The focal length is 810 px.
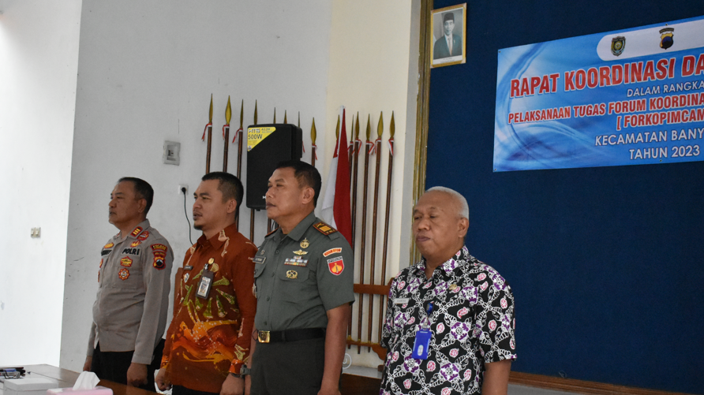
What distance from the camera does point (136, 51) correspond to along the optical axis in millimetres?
6076

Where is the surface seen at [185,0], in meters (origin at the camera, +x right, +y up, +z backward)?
(-1.27, 1.51, -6.34)

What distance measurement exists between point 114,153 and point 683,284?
4006 millimetres

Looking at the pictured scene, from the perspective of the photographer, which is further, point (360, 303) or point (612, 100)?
point (360, 303)

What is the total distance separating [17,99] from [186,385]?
13.2 feet

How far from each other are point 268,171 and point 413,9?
1759mm

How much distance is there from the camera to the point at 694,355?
481cm

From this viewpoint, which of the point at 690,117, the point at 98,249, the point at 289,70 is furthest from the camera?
the point at 289,70

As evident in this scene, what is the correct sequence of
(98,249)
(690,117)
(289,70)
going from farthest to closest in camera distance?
(289,70)
(98,249)
(690,117)

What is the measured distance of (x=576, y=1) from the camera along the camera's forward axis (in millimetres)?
5645

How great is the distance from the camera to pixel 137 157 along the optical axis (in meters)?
6.05

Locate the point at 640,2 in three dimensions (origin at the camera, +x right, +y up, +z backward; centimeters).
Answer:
(192, 130, -529)

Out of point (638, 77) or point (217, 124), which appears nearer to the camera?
point (638, 77)

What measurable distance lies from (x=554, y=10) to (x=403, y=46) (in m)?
1.28

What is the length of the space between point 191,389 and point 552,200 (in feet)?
10.7

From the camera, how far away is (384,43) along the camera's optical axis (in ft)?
21.8

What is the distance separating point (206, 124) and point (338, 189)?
1178mm

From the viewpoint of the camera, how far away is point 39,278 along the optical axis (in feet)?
19.5

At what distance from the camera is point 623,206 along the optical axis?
5229 millimetres

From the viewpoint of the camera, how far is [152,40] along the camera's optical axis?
243 inches

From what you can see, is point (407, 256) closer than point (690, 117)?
No

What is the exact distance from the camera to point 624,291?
5.19 m

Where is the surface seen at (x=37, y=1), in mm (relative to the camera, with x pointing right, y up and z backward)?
(-2347, 1461, -6244)
